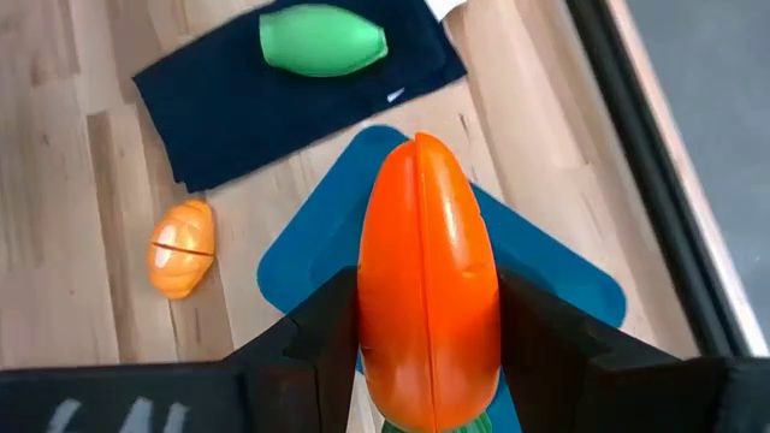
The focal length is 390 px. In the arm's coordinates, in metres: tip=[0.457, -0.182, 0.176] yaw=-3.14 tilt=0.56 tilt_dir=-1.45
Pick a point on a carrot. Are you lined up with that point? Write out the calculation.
Carrot: at (427, 279)
Where the gripper would land: (430, 283)
Offset right in the picture ~ -0.002 m
Offset up in the picture ~ -0.001 m
Picture right, in the arm's axes = (cos(yaw), sin(yaw)) = (cos(-3.14), sin(-3.14)) = (-1.000, -0.002)
Picture up, in the arm's axes = (-sin(yaw), cos(yaw)) = (0.002, -1.000)
Move = offset right * picture right + offset up * picture up = -0.002 * (-1.000, -0.002) + (-0.001) * (0.002, -1.000) = (0.002, 0.001) m
Goal = tip + move = (0.457, -0.182) + (0.002, 0.001) = (0.459, -0.181) m
Distance to move = sqrt(0.002**2 + 0.001**2) = 0.002 m
Lined up (within 0.02 m)? 0.002 < 0.02, so yes
